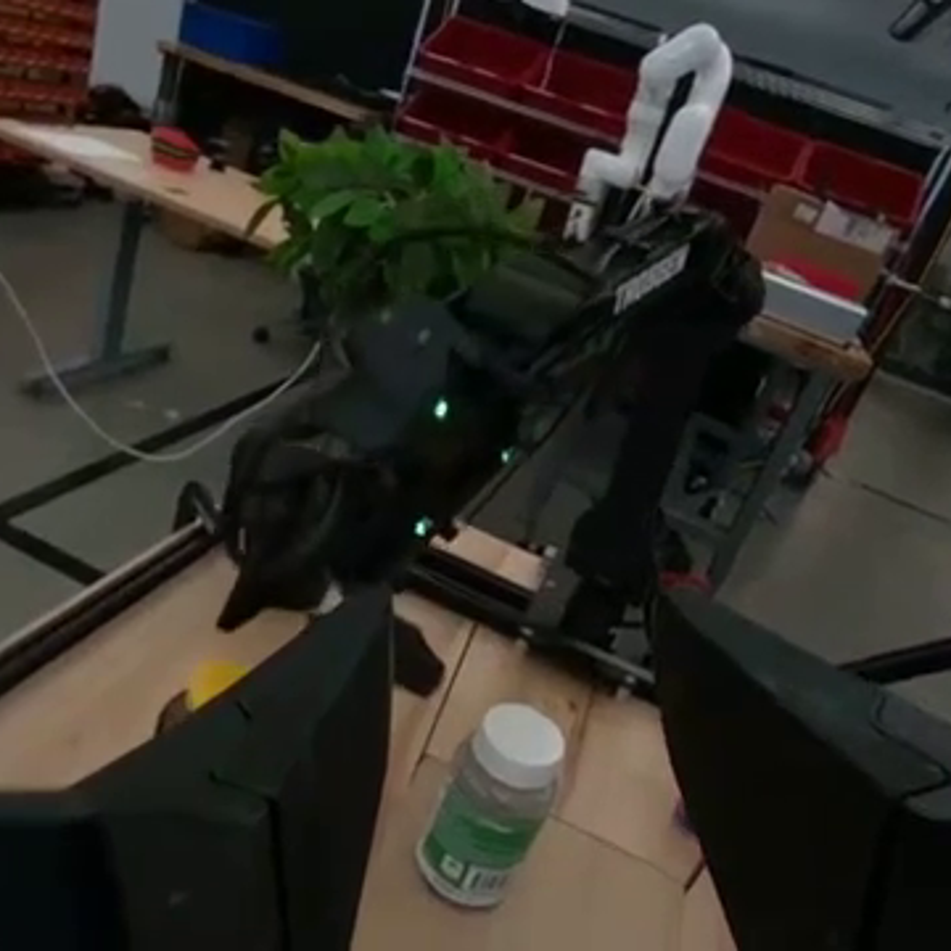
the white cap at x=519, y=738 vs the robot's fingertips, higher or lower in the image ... lower
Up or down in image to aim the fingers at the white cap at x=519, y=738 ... down
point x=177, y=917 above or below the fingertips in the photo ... below
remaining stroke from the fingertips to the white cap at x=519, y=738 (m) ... 0.303
